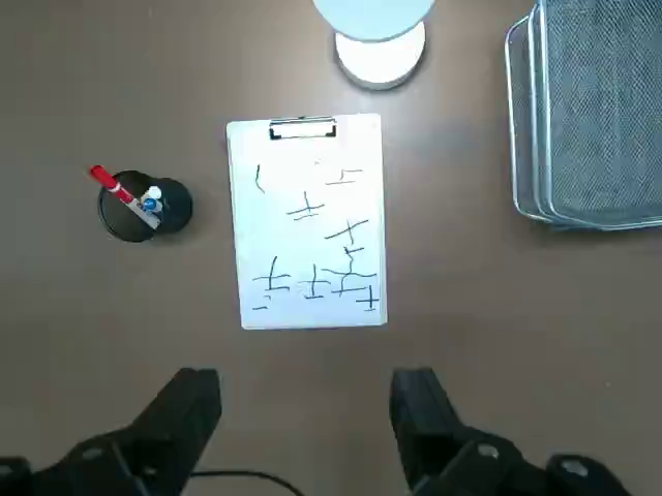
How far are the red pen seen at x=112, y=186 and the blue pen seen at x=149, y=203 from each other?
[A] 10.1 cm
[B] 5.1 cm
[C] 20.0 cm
B
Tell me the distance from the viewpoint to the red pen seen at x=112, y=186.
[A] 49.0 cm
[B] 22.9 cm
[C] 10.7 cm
A
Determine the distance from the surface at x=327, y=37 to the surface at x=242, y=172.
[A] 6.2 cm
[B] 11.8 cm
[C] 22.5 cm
C
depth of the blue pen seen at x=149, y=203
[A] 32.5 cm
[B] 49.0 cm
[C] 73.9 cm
B
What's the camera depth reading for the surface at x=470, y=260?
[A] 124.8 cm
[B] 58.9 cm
B
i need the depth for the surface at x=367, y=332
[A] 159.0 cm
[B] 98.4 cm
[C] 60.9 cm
C
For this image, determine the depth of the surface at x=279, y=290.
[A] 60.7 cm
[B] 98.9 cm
A
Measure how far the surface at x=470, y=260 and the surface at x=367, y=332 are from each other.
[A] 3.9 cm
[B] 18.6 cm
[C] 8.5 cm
B
